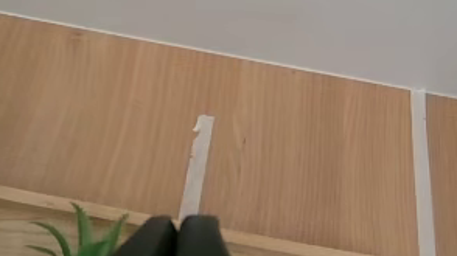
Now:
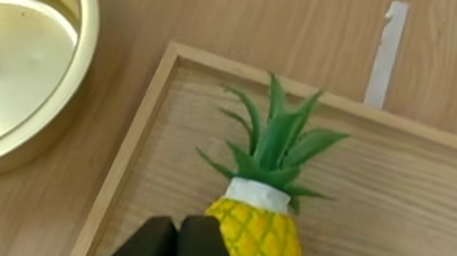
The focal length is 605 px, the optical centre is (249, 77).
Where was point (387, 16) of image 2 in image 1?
[195, 130]
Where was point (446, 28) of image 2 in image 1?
[250, 135]
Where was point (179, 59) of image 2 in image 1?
out of view
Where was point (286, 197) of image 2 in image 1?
out of view
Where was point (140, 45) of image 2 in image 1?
out of view
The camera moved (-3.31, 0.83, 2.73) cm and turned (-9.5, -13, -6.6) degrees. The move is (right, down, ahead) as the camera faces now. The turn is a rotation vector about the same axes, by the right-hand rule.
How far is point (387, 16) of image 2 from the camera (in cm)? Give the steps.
Same point in image 1: (195, 130)
Lens distortion: small
Without the rotation = (195, 130) rotated by (9.5, 13, 6.6) degrees = (333, 31)
Parallax in x = 333 − 387 = -54 px
Pixels from centre = 333 − 249 = 84 px
Depth = (focal length × move right − pixels from centre × move ahead) ÷ parallax = (605 × (-3.31) − 84 × 2.73) ÷ (-54) = (-2002.55 − 229.32) ÷ (-54) = -2231.87 ÷ (-54) = 41.3 cm
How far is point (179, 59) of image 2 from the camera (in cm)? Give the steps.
Same point in image 1: out of view, so can't triangulate
Depth ≈ 37.5 cm
